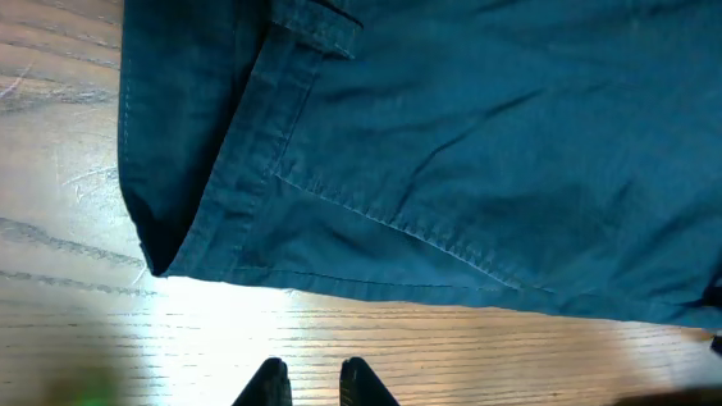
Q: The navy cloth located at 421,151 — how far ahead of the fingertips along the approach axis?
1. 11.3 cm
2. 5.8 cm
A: 1. 11.3 cm
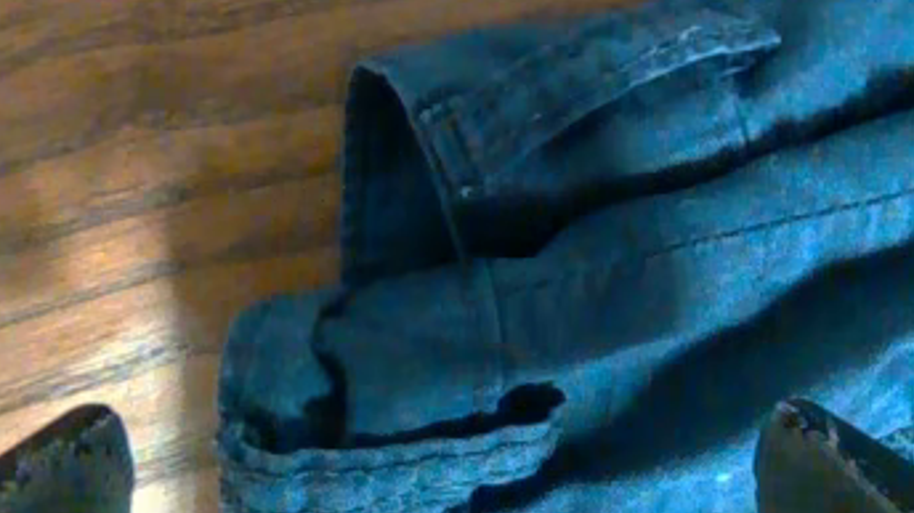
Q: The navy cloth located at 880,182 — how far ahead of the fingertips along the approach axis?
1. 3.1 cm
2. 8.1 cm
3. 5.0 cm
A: 1. 3.1 cm
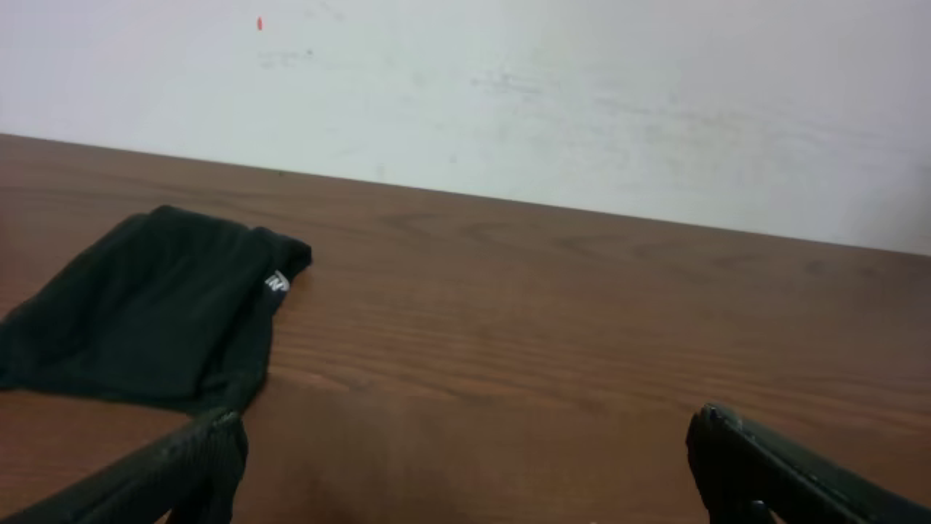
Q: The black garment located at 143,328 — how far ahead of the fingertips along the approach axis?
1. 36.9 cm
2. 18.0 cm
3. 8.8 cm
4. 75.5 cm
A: 2. 18.0 cm
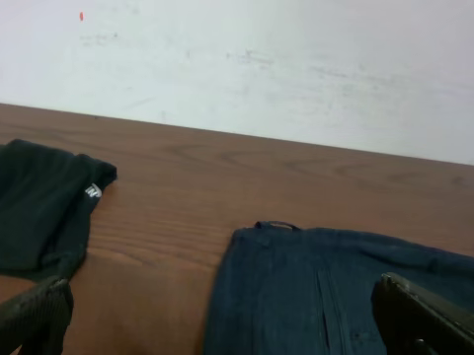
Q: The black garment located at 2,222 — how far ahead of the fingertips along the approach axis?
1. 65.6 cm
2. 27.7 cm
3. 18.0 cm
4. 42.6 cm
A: 3. 18.0 cm
